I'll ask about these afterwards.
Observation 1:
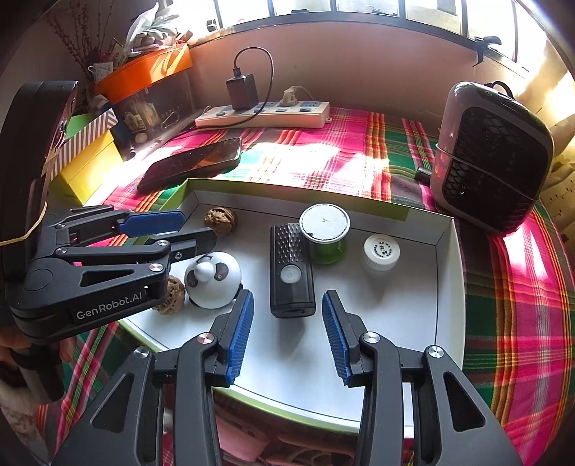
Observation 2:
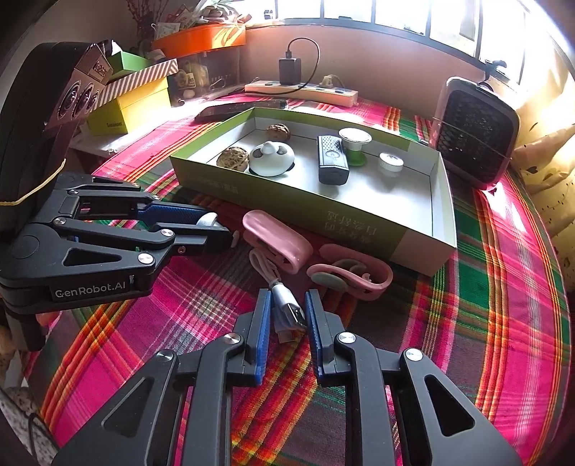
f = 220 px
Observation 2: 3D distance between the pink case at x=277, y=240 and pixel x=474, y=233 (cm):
19.5
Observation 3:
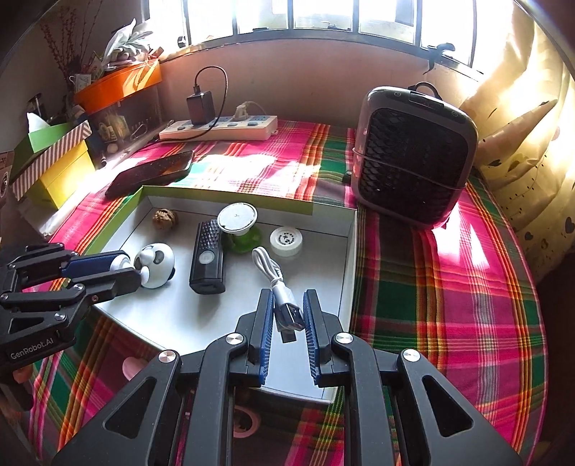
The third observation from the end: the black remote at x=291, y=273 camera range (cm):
13.5
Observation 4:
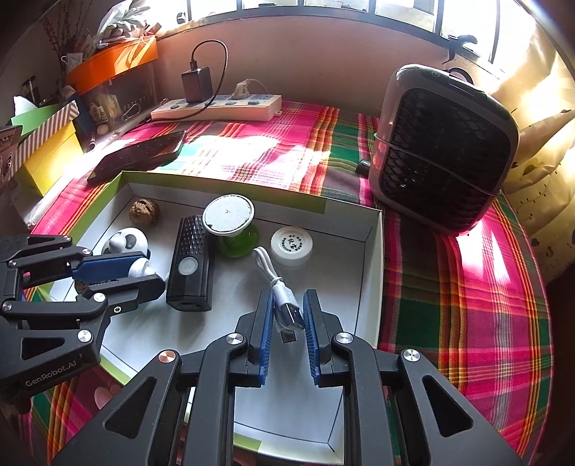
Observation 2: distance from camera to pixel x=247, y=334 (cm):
8.3
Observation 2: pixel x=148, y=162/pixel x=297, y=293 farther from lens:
pixel x=148, y=162
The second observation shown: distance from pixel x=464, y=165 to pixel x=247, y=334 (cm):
29.6
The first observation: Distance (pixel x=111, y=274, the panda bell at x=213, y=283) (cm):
7.5
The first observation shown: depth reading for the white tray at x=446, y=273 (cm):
12.6
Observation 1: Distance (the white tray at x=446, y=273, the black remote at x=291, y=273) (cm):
11.0
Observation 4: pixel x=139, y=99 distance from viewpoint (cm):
38.3
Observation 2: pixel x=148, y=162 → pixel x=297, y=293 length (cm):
26.7
